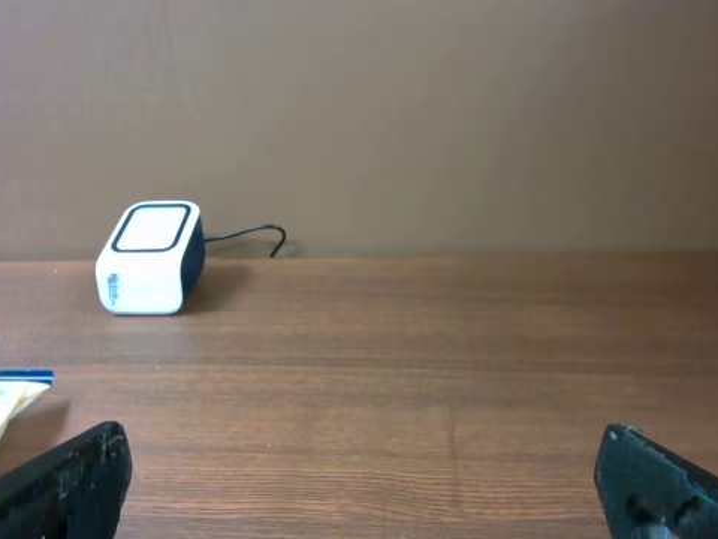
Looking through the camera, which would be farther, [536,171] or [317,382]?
[536,171]

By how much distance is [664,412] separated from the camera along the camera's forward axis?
35.6cm

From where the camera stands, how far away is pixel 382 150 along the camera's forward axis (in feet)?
1.92

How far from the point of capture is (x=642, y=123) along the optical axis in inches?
22.08

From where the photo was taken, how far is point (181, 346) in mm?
453

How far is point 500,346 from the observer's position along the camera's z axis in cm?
44.0

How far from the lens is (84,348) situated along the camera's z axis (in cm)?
45.5

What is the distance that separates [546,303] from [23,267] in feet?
2.12

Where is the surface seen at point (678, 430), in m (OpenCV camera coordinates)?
(0.227, 0.115, 0.340)

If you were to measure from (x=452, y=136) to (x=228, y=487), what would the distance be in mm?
443

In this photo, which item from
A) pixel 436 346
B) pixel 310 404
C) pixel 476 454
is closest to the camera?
pixel 476 454

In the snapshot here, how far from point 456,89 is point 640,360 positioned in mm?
342

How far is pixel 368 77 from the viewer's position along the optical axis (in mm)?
551

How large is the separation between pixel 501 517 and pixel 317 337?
230 millimetres

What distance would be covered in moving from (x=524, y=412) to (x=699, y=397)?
0.14 metres

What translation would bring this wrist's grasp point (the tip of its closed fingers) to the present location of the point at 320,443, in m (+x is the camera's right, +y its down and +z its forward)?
(-0.027, 0.087, 0.244)

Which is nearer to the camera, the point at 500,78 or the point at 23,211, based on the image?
the point at 500,78

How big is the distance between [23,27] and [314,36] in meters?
0.33

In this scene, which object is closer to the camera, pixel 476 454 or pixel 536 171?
pixel 476 454

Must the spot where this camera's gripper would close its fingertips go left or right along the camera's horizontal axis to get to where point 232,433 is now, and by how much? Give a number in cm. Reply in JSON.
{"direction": "left", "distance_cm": 9.2}

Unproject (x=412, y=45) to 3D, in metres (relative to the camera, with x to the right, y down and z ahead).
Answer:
(0.059, -0.248, 0.535)

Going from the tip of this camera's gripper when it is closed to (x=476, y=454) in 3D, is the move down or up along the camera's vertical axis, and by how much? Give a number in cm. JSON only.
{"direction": "down", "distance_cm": 9.0}

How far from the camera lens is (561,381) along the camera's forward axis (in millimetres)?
393

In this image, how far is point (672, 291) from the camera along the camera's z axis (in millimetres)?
526

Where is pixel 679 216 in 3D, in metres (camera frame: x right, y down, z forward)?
(0.406, -0.067, 0.605)

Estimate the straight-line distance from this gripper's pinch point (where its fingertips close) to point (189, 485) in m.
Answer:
0.26

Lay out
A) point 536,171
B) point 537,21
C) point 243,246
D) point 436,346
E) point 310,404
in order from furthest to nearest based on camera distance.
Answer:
1. point 243,246
2. point 536,171
3. point 537,21
4. point 436,346
5. point 310,404
